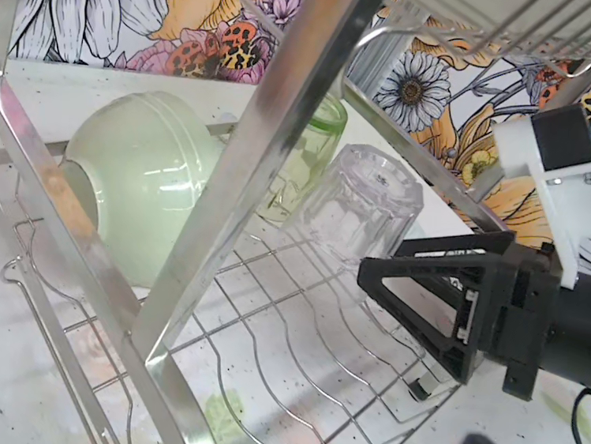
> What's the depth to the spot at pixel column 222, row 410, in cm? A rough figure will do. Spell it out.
Thirty-seven centimetres
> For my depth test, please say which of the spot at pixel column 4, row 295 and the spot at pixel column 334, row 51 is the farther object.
The spot at pixel column 4, row 295
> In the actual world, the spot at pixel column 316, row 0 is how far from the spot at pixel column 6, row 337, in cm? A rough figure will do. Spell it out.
Twenty-nine centimetres
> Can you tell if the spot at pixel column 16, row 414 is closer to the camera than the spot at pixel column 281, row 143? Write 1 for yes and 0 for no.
0
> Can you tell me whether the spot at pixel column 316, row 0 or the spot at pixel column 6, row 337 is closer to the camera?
The spot at pixel column 316, row 0
